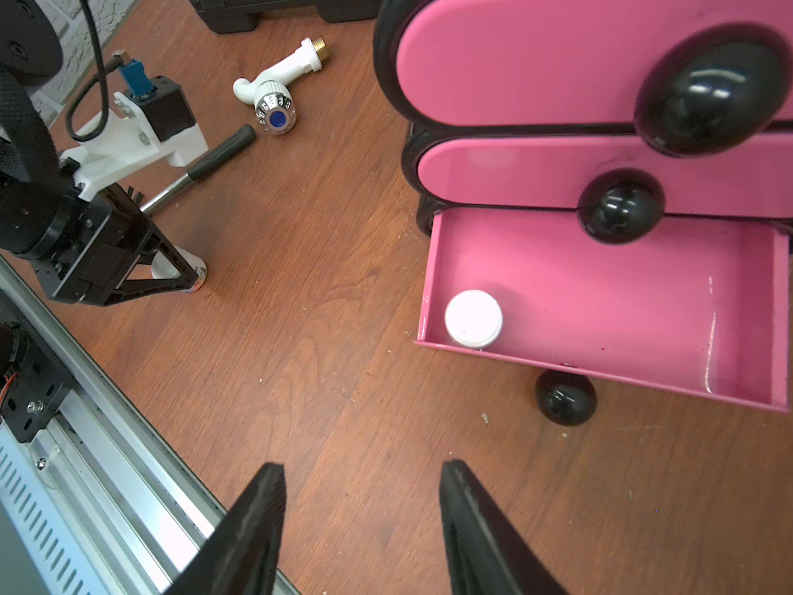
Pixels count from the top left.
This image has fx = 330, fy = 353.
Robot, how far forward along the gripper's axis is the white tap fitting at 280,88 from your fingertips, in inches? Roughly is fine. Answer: 12 inches
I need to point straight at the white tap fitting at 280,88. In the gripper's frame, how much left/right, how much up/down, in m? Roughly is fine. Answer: left by 0.09 metres; up by 0.11 metres
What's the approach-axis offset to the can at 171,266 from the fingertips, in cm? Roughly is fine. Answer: 20 centimetres
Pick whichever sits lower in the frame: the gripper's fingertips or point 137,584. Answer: point 137,584
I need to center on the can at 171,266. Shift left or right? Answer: left
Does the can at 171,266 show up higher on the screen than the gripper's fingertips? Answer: yes
